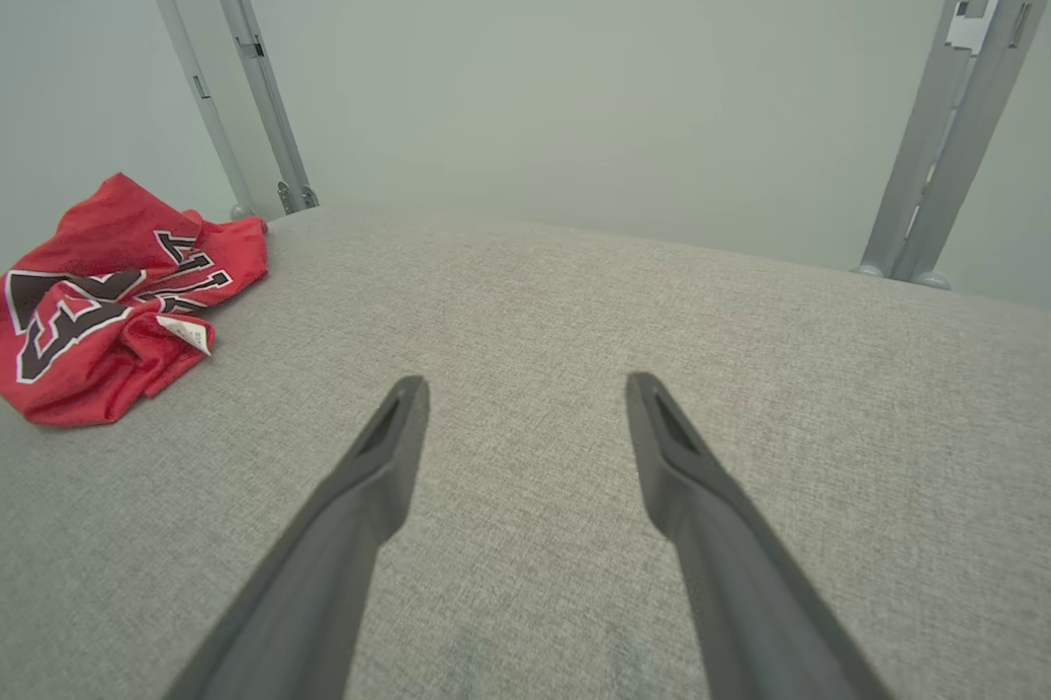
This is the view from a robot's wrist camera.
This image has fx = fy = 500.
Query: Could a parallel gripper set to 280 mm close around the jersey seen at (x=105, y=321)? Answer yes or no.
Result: yes
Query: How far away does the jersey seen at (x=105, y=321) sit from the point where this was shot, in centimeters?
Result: 27.2
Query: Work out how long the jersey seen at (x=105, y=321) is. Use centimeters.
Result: 16.0
